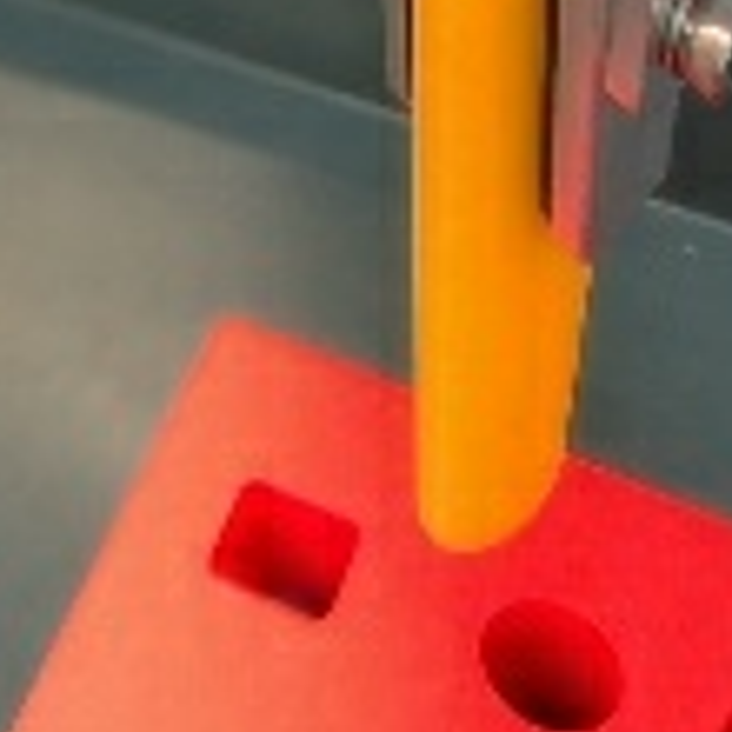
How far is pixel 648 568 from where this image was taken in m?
0.276

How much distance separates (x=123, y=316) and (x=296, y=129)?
3.68 inches

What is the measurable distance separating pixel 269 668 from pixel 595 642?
85mm

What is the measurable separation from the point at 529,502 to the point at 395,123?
259 millimetres

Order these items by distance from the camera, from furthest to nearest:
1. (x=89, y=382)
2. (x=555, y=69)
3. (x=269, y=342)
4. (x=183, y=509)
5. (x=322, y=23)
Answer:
1. (x=322, y=23)
2. (x=89, y=382)
3. (x=269, y=342)
4. (x=183, y=509)
5. (x=555, y=69)

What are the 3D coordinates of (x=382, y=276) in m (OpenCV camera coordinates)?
(0.007, -0.025, 0.392)

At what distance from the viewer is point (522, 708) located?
30.1 centimetres

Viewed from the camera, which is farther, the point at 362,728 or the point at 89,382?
the point at 89,382

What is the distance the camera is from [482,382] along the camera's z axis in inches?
6.46

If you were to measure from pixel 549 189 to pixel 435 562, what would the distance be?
15.3cm

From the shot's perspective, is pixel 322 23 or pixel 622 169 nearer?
pixel 622 169

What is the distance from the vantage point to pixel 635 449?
1.150 feet

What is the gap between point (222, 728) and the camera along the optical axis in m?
0.263

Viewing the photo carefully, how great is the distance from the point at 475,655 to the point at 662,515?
61 millimetres

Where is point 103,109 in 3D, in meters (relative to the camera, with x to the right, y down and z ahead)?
(-0.108, -0.080, 0.442)

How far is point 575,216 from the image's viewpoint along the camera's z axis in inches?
5.16

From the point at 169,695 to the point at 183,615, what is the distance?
1.7 centimetres

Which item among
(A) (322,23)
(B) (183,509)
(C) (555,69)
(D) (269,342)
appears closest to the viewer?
(C) (555,69)

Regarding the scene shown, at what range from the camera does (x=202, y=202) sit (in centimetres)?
41.4

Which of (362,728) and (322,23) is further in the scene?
(322,23)

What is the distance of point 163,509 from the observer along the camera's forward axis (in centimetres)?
29.2

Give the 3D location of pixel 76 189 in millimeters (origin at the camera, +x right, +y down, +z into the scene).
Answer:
(-113, -53, 421)

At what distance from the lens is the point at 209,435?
303 millimetres
